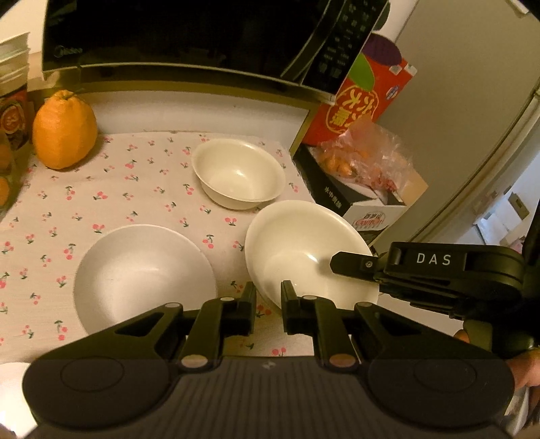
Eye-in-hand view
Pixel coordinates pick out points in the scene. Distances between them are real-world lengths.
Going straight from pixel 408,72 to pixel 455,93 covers 15.0 centimeters.
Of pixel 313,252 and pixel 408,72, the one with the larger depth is pixel 408,72.
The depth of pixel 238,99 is 37.0 centimeters.
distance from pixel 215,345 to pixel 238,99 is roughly 39.3 centimeters
